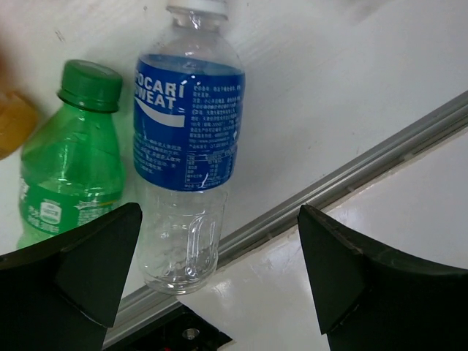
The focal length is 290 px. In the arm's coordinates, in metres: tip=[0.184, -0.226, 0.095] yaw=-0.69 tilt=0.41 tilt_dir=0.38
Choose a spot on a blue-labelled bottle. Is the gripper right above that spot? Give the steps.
Blue-labelled bottle: at (189, 139)
Going straight down, the gripper lands at: (211, 187)
Error right in the picture: about -0.011 m
Error up in the picture: about 0.032 m
Picture right, in the arm's axes = (cos(yaw), sin(yaw)) = (cos(-0.69), sin(-0.69)) = (0.771, -0.637)
Picture up, in the arm's axes = (-sin(yaw), cos(yaw)) = (0.637, 0.771)
Move = error right * picture right + error up * picture up = -0.011 * (0.771, -0.637) + 0.032 * (0.637, 0.771) = (0.012, 0.032) m
Goal = tip + move = (0.184, -0.226) + (0.012, 0.032) = (0.196, -0.194) m
Distance to move = sqrt(0.012^2 + 0.032^2) = 0.034 m
Lined up (within 0.02 m)? 0.034 >= 0.02, so no
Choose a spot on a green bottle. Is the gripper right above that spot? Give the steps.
Green bottle: at (69, 172)
Going straight down, the gripper lands at: (211, 187)
Error right in the picture: about -0.077 m
Error up in the picture: about 0.014 m
Picture right, in the arm's axes = (cos(yaw), sin(yaw)) = (cos(-0.69), sin(-0.69)) = (0.771, -0.637)
Picture up, in the arm's axes = (-sin(yaw), cos(yaw)) = (0.637, 0.771)
Move = error right * picture right + error up * picture up = -0.077 * (0.771, -0.637) + 0.014 * (0.637, 0.771) = (-0.050, 0.060) m
Goal = tip + move = (0.184, -0.226) + (-0.050, 0.060) = (0.134, -0.166) m
Distance to move = sqrt((-0.050)^2 + 0.060^2) = 0.078 m
Lined up (within 0.02 m)? 0.078 >= 0.02, so no
